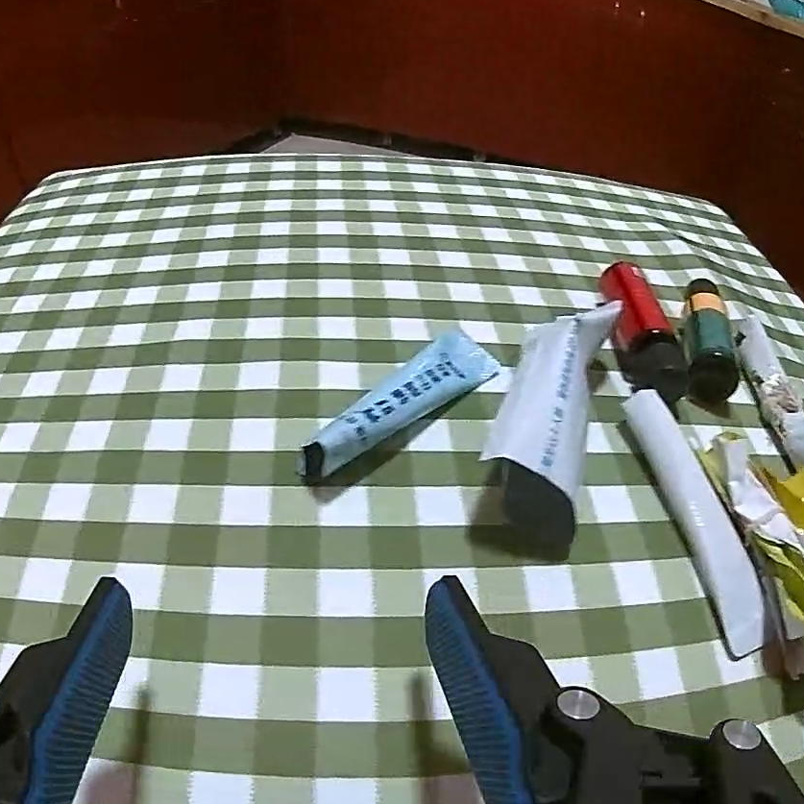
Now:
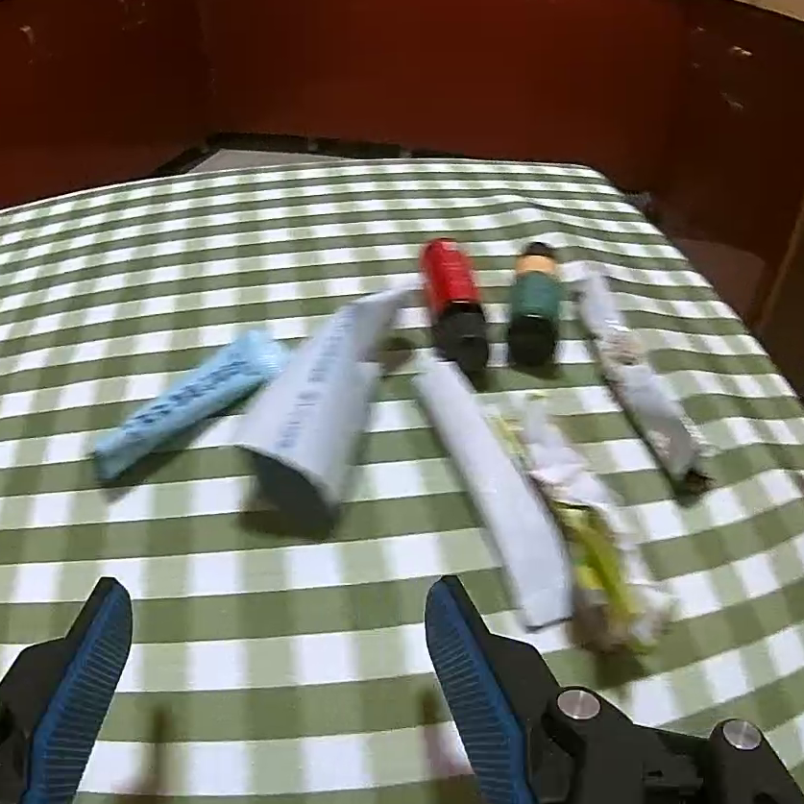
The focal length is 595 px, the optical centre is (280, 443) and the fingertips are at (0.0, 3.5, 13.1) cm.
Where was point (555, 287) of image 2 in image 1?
[727, 327]
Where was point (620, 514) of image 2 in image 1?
out of view
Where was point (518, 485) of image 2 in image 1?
[724, 520]
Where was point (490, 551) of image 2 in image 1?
[700, 582]
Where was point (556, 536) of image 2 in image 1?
[754, 571]
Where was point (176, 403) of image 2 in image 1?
[398, 401]
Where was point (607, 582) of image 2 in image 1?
out of view
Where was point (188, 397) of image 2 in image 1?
[408, 395]
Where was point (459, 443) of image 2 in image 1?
[669, 473]
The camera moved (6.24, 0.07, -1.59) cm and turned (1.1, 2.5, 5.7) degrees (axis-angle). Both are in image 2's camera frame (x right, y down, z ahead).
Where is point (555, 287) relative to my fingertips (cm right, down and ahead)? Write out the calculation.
Same point in image 1: (727, 327)
Lens distortion: too large to triangulate
Depth by eye ≈ 21.9 cm
Right of the camera ≈ 11.3 cm
Down from the camera ≈ -6.4 cm
From the fingertips = (right, down, depth) - fingertips = (11.3, -6.4, 21.9) - (0.0, 3.5, 13.1) = (11.3, -9.9, 8.8) cm
Would the fingertips close on that exact spot? no
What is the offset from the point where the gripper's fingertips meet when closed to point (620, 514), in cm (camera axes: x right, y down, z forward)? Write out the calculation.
Same point in image 1: out of view, so can't triangulate
Depth by eye ≈ 14.4 cm
Right of the camera ≈ 9.4 cm
Down from the camera ≈ 2.0 cm
From the fingertips = (right, down, depth) - fingertips = (9.4, 2.0, 14.4) - (0.0, 3.5, 13.1) = (9.4, -1.5, 1.3) cm
Would the fingertips close on that exact spot? no
